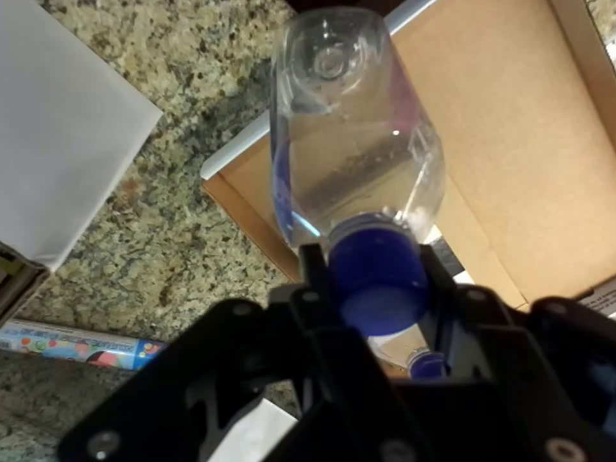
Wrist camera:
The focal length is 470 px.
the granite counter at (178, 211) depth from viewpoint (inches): 18.5
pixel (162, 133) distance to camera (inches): 16.9
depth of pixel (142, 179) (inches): 17.7
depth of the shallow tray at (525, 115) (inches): 17.3
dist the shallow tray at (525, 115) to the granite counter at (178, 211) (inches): 13.4
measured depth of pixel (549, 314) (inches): 4.8
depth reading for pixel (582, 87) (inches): 17.0
